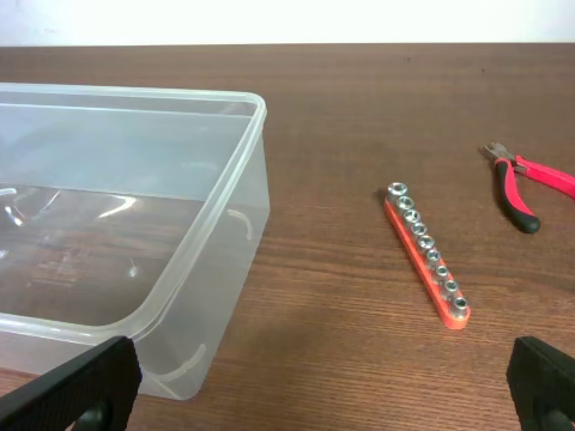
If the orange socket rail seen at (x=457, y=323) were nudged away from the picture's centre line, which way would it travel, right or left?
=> Right.
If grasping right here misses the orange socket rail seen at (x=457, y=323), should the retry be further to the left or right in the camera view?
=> Right.
